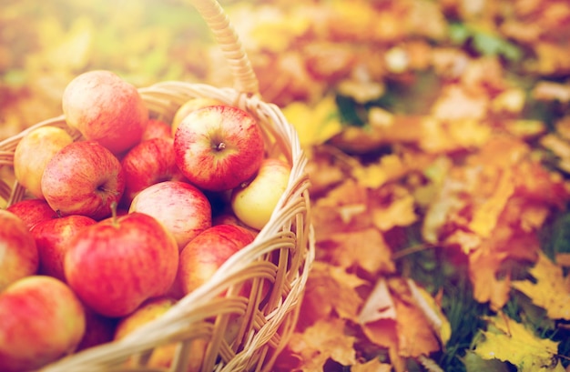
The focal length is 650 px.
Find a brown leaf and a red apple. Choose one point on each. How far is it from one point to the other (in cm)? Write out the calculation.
Brown leaf: pixel (324, 298), depth: about 57.2 cm
Red apple: pixel (121, 263), depth: about 41.6 cm
Difference across the image: about 14.8 cm
Depth difference = 57.2 - 41.6 = 15.6 cm
Straight-line distance = sqrt(difference across the image^2 + depth difference^2) = sqrt(14.8^2 + 15.6^2) = 21.5 cm
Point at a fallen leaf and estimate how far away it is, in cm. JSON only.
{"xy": [358, 251], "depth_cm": 60.6}
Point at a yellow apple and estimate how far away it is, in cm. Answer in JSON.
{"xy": [261, 193], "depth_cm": 50.6}
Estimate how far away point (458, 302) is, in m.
0.581
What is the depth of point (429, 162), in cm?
73.5
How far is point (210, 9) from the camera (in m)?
0.495
